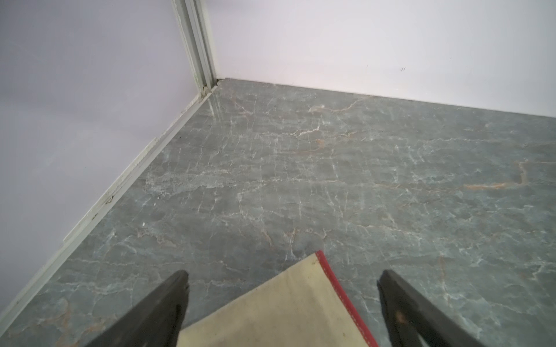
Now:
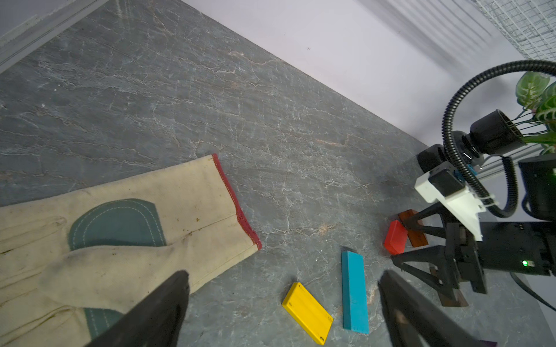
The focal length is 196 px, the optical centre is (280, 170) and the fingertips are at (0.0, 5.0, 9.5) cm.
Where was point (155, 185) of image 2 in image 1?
[248, 322]
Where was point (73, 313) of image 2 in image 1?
out of view
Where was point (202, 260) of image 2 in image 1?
out of view
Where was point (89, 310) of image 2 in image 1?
out of view
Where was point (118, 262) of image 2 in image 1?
out of view
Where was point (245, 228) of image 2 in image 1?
out of view
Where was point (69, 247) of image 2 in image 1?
out of view
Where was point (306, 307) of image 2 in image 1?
out of view
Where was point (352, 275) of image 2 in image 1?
out of view
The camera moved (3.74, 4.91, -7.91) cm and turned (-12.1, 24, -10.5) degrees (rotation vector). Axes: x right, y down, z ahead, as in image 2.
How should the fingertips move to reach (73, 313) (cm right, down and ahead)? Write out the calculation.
In image 1: out of view, so can't triangulate
Estimated depth ≈ 14.9 cm
Right of the camera ≈ -15.9 cm
Down from the camera ≈ 10.2 cm
Offset = (right, down, depth) - fingertips = (-15.9, 10.2, 14.9) - (0.0, 5.0, 9.5) = (-15.9, 5.2, 5.4) cm
Between the fingers? no
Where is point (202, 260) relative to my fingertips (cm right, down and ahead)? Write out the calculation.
In image 1: out of view, so can't triangulate
Estimated depth ≈ 20.0 cm
Right of the camera ≈ -8.0 cm
Down from the camera ≈ 8.6 cm
Offset = (right, down, depth) - fingertips = (-8.0, 8.6, 20.0) - (0.0, 5.0, 9.5) = (-8.0, 3.6, 10.5) cm
Between the fingers? no
